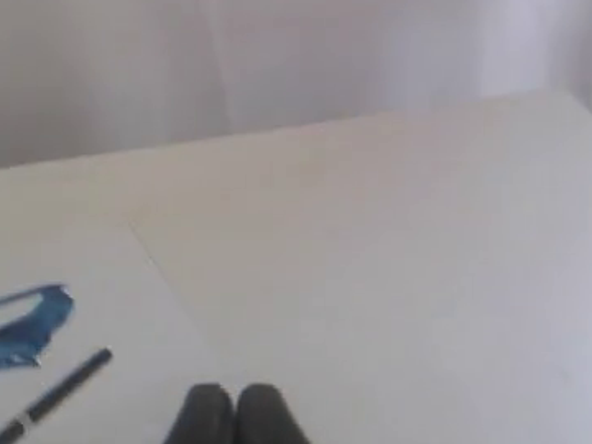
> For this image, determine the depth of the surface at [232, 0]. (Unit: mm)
approx. 744 mm
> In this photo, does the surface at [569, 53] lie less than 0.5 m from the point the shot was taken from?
nope
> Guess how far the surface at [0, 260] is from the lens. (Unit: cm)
approx. 58.8 cm
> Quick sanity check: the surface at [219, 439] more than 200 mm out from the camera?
nope
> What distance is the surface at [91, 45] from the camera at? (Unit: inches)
approx. 29.7 in
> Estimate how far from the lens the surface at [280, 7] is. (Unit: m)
approx. 0.751 m
